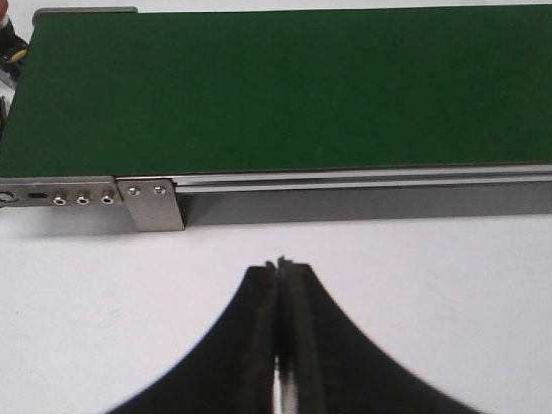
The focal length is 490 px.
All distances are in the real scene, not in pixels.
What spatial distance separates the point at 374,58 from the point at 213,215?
166mm

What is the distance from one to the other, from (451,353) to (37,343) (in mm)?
267

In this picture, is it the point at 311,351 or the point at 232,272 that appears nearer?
the point at 311,351

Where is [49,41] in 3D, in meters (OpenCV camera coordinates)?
(-0.165, -0.121, 0.357)

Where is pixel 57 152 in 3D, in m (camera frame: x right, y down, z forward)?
(-0.137, -0.035, 0.310)

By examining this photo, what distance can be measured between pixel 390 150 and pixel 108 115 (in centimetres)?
18.7

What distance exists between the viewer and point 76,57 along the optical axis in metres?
0.351

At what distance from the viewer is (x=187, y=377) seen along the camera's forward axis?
7.2 cm

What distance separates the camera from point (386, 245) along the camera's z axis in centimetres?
36.3

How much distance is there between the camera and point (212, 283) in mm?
346

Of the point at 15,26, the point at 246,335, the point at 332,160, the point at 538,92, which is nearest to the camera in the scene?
the point at 246,335

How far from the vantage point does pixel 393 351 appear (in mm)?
327

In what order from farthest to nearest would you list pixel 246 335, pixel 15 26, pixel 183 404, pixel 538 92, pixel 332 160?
pixel 15 26, pixel 538 92, pixel 332 160, pixel 246 335, pixel 183 404

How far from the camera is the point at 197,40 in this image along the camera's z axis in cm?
36.2

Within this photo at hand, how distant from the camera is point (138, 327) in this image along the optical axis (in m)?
0.330

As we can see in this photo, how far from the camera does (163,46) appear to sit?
358 millimetres

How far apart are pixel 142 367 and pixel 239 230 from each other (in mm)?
112

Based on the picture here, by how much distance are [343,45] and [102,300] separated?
249 millimetres

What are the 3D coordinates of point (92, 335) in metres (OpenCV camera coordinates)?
(-0.120, 0.083, 0.327)

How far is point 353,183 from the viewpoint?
322 mm

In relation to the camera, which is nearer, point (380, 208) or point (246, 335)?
point (246, 335)

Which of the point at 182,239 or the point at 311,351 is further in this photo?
the point at 182,239

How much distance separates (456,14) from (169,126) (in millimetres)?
239
